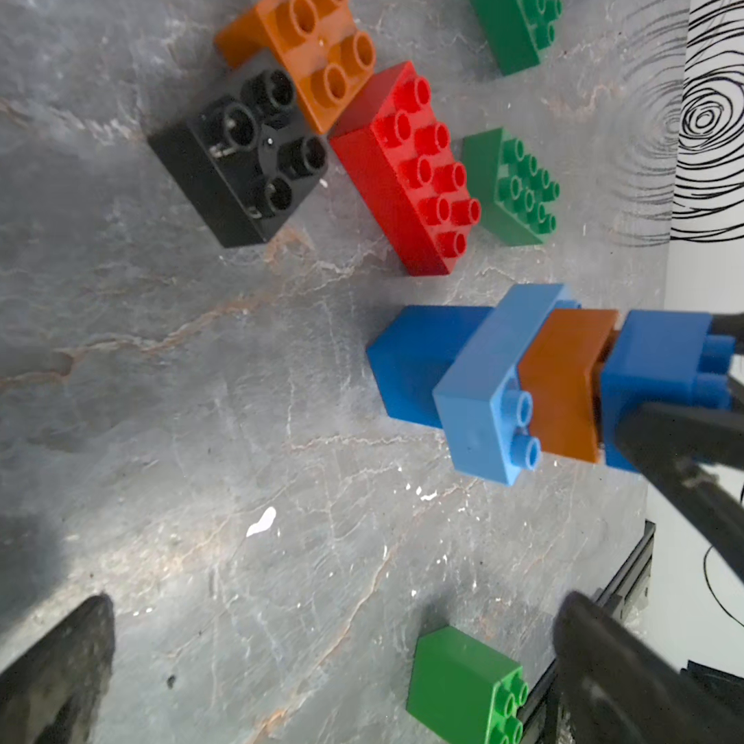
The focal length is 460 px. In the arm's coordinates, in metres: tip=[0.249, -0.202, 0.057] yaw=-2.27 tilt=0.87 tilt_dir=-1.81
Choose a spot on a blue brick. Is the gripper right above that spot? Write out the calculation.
Blue brick: pixel (666, 363)
Spot straight below the gripper: (200, 529)
Error right in the image ≈ 0.076 m
Error up in the image ≈ 0.045 m
Image right, in the arm's axes = (cos(yaw), sin(yaw)) = (cos(-2.27), sin(-2.27)) = (-0.644, -0.765)
Image up, in the arm's axes = (-sin(yaw), cos(yaw)) = (0.765, -0.644)
Move = error right · image right + error up · image up = 0.076 · (-0.644, -0.765) + 0.045 · (0.765, -0.644) = (-0.015, -0.087) m
Target = tip + move = (0.249, -0.202) + (-0.015, -0.087) = (0.234, -0.289) m
Length of the move = √((-0.015)² + (-0.087)²) = 0.088 m
Lined up (within 0.02 m)? 0.088 ≥ 0.02, so no
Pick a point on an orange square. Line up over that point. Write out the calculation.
Orange square: pixel (301, 20)
Spot straight below the gripper: (200, 529)
Error right in the image ≈ 0.021 m
Error up in the image ≈ 0.125 m
Image right, in the arm's axes = (cos(yaw), sin(yaw)) = (cos(-2.27), sin(-2.27)) = (-0.644, -0.765)
Image up, in the arm's axes = (-sin(yaw), cos(yaw)) = (0.765, -0.644)
Move = error right · image right + error up · image up = 0.021 · (-0.644, -0.765) + 0.125 · (0.765, -0.644) = (0.082, -0.097) m
Target = tip + move = (0.249, -0.202) + (0.082, -0.097) = (0.331, -0.299) m
Length of the move = √(0.082² + (-0.097)²) = 0.127 m
Already lined up (within 0.02 m)? 0.127 ≥ 0.02, so no
